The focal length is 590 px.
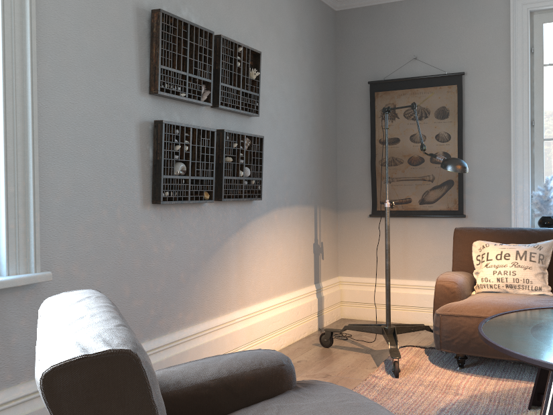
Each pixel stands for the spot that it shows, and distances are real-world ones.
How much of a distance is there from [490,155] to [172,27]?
107 inches

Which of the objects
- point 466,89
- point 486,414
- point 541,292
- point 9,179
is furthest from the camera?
point 466,89

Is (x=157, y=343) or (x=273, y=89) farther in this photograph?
(x=273, y=89)

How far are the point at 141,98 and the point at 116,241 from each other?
707 millimetres

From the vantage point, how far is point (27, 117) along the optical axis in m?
2.31

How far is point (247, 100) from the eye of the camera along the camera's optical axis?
12.1 feet

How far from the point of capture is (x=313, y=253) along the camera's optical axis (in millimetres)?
4696

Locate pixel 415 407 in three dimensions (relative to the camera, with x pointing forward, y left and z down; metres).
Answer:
(2.85, -0.67, 0.96)

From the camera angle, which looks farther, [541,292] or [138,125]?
[541,292]

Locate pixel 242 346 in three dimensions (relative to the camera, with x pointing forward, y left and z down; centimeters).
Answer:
(367, 21, 85)

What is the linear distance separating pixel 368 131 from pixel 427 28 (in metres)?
0.94

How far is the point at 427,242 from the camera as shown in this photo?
4781 mm

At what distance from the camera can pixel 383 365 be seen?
11.5 ft

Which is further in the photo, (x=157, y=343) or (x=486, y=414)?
(x=157, y=343)

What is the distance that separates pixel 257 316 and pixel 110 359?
283 cm

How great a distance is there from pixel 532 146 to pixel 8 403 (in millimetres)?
3863

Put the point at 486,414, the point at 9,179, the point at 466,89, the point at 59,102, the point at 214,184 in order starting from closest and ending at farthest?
the point at 9,179 → the point at 59,102 → the point at 486,414 → the point at 214,184 → the point at 466,89

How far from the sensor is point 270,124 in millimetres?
4073

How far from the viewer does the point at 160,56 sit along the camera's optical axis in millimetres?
2939

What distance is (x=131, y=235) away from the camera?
2851 millimetres

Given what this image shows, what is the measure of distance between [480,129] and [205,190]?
2416 mm

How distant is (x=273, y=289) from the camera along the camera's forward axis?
162 inches

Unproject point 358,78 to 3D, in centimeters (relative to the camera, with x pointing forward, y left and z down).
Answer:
(503, -70, -110)
